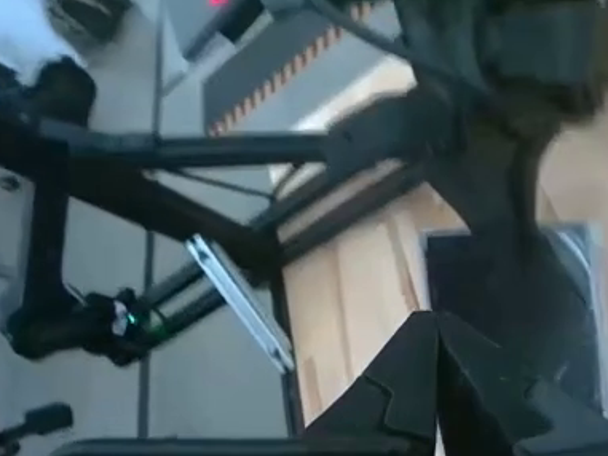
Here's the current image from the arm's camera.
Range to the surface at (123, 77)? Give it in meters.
3.665 meters
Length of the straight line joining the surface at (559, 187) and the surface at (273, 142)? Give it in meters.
0.233 meters
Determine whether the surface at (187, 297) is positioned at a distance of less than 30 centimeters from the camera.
no
